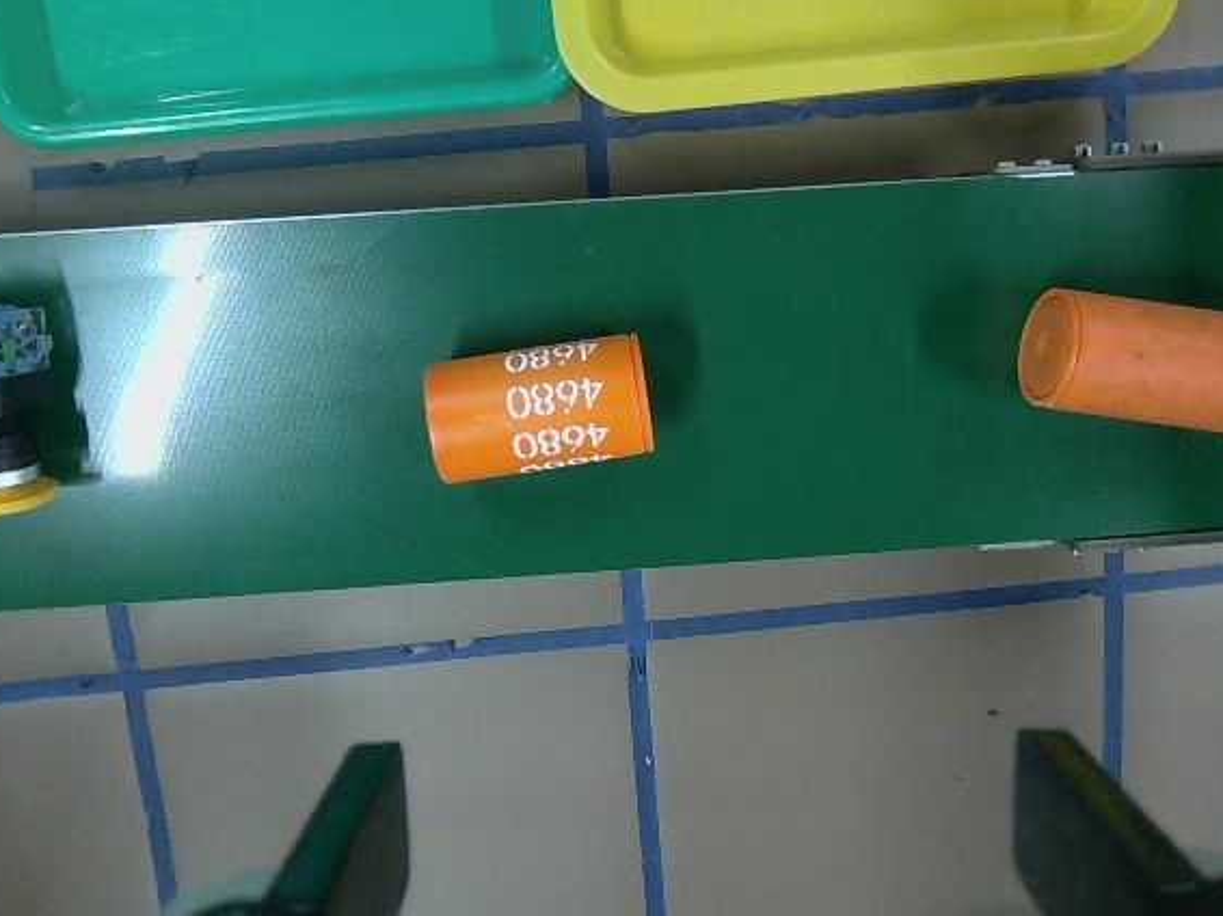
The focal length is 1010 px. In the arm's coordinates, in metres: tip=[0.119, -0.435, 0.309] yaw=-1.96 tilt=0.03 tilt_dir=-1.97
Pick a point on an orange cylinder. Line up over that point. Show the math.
Orange cylinder: pixel (554, 407)
Where the gripper would land: (639, 474)
Error right in the picture ≈ -0.032 m
Error up in the picture ≈ 0.032 m
Picture right, in the arm's axes = (cos(yaw), sin(yaw)) = (cos(-1.96), sin(-1.96)) = (-0.379, -0.925)
Picture up, in the arm's axes = (-sin(yaw), cos(yaw)) = (0.925, -0.379)
Move = error right · picture right + error up · picture up = -0.032 · (-0.379, -0.925) + 0.032 · (0.925, -0.379) = (0.042, 0.017) m
Target = tip + move = (0.119, -0.435) + (0.042, 0.017) = (0.161, -0.418) m
Length of the move = √(0.042² + 0.017²) = 0.045 m
Lined up before the move (within 0.02 m)? 0.045 ≥ 0.02, so no
